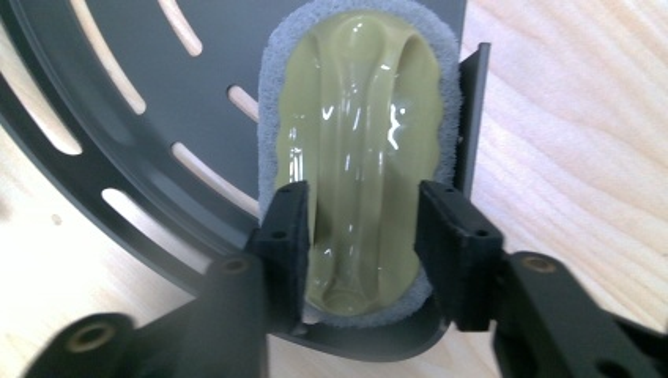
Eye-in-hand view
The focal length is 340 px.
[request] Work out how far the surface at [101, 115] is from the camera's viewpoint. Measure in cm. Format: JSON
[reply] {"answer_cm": 16.7}
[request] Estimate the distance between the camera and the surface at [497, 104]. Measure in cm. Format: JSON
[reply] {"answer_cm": 15.3}
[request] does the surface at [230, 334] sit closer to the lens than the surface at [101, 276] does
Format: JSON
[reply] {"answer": true}
